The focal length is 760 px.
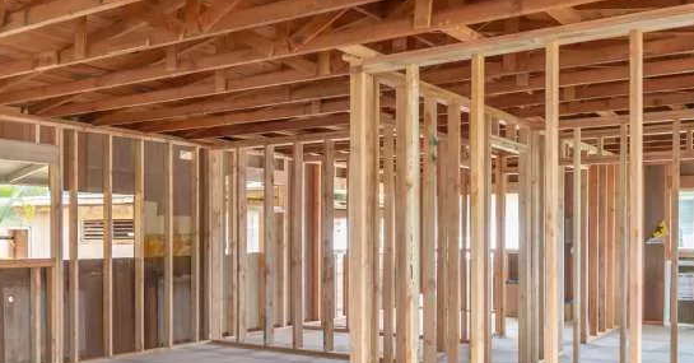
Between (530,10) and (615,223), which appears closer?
(530,10)

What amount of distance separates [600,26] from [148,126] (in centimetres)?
560

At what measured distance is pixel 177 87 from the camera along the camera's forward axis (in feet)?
21.5

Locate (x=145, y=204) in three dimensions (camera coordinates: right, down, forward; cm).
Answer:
(-232, 27, 871)

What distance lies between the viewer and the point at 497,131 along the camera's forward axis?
25.0ft

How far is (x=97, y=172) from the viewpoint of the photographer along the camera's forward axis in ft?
26.8

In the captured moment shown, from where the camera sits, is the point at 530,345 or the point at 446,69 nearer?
the point at 446,69

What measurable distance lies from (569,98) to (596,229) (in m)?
3.66

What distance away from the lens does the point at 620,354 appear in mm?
7282

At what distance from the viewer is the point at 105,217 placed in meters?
8.08

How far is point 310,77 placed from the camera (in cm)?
568

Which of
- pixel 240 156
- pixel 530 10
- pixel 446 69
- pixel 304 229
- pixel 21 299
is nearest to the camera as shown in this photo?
pixel 530 10

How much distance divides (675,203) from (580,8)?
3.06m

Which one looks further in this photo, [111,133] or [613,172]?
[613,172]

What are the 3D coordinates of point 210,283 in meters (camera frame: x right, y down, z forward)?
(-1.72, 1.29, 9.43)

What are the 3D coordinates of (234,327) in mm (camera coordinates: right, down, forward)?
(-1447, 1891, 9626)

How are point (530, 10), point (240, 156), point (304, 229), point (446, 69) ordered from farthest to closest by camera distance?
point (304, 229)
point (240, 156)
point (446, 69)
point (530, 10)

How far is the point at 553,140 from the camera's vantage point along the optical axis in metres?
4.12

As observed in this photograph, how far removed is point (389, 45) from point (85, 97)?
2.99m

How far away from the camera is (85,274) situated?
8.01 m

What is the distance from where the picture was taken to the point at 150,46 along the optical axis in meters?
4.54

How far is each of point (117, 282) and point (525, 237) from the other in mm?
4431

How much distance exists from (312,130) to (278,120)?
1.18 metres
